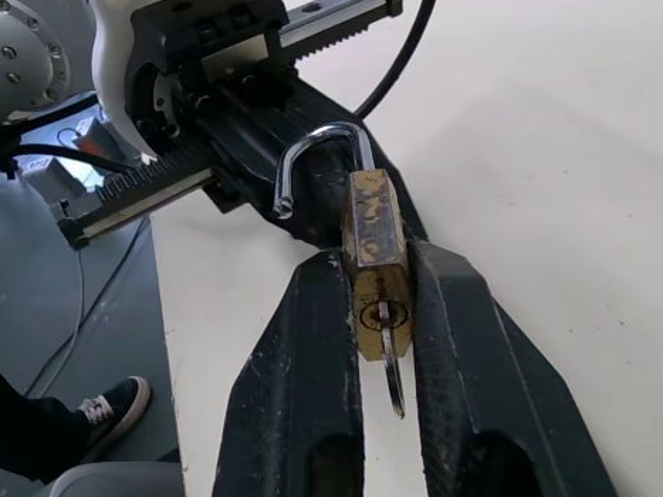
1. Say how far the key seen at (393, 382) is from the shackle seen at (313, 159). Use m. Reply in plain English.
The distance from the key seen at (393, 382) to the shackle seen at (313, 159) is 0.057 meters.
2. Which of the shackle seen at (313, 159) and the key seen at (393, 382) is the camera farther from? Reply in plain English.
When the shackle seen at (313, 159) and the key seen at (393, 382) are compared by camera distance, the farther is the shackle.
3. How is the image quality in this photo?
The picture is a little soft and grainy, but the main objects are clear under even light.
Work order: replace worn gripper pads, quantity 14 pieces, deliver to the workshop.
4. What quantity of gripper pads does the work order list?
14 pieces
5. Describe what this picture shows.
A black robotic gripper holds an open brass padlock with a key in it above a pale tabletop, with a person's shoe and some cables visible on the floor at the left.
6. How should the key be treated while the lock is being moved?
Gently, without bending or knocking it
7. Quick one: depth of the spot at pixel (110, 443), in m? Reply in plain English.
The distance from the camera to the spot at pixel (110, 443) comes out to 1.108 meters.
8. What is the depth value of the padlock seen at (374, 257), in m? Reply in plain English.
The padlock seen at (374, 257) has a depth from the camera of 0.090 meters.
